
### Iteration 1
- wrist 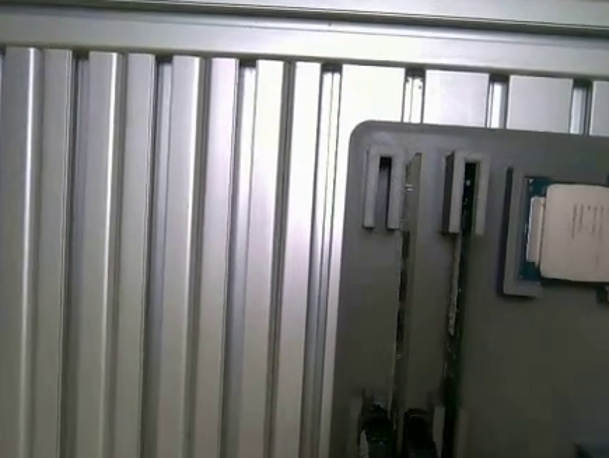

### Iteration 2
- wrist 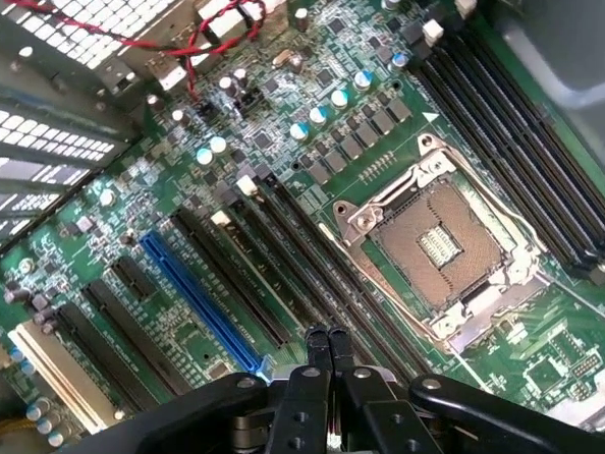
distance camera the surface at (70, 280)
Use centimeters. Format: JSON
{"value_cm": 21.4}
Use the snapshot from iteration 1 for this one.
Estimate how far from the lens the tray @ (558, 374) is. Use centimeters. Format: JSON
{"value_cm": 24.2}
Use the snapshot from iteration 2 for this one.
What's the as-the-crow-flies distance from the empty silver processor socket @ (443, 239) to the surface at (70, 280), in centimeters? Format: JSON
{"value_cm": 20.1}
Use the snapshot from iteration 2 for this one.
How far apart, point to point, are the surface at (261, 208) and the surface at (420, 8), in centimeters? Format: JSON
{"value_cm": 13.1}
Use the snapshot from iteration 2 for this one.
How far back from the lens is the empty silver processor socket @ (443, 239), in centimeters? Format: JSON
{"value_cm": 21.0}
